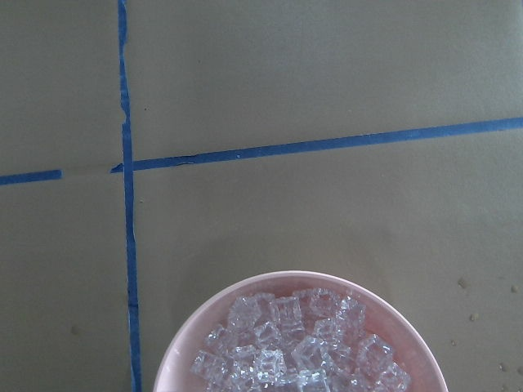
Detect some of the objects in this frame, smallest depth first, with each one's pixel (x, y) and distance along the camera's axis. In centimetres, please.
- pink bowl: [413, 354]; 26.8 cm
- clear plastic cube: [350, 314]; 30.5 cm
- clear plastic cube: [270, 365]; 30.5 cm
- clear plastic cube: [310, 354]; 30.7 cm
- clear plastic cube: [374, 354]; 30.8 cm
- clear plastic cube: [268, 336]; 31.2 cm
- clear plastic cube: [245, 311]; 31.2 cm
- clear plastic cube: [285, 311]; 31.2 cm
- clear plastic cube: [213, 368]; 31.5 cm
- clear plastic cube: [221, 340]; 31.7 cm

